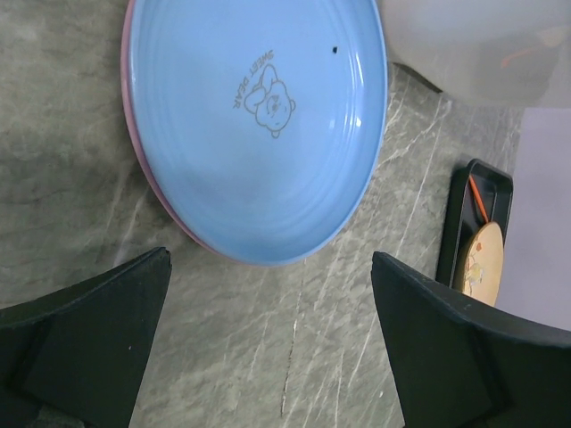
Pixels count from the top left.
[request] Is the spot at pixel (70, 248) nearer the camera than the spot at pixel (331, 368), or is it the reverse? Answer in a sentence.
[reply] The spot at pixel (70, 248) is closer.
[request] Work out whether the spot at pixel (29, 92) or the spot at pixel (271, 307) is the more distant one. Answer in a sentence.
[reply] My answer is the spot at pixel (271, 307).
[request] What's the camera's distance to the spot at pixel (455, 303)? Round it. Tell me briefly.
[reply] Close to 9 cm.
